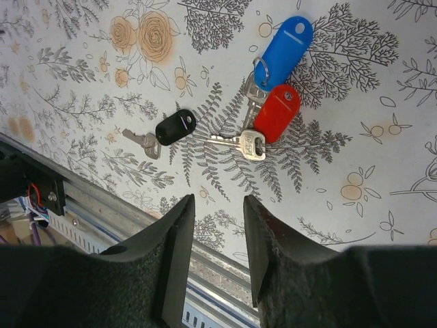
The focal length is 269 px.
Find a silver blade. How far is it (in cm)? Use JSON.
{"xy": [236, 143], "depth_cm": 21.1}
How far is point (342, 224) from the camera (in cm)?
18.9
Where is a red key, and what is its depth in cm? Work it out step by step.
Location: (277, 113)
Endpoints: (264, 103), (290, 122)
Apparent span = sqrt((290 - 264)^2 + (122 - 103)^2) = 32 px
True span ≈ 2.2 cm
Distance = focal length * true span / apparent span = 269 * 2.2 / 32 = 18.5 cm
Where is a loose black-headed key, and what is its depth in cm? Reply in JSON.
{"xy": [176, 127], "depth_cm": 23.7}
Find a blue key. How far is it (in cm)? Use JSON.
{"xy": [287, 51], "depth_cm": 16.5}
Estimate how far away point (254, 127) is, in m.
0.20
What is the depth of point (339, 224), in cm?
19.0
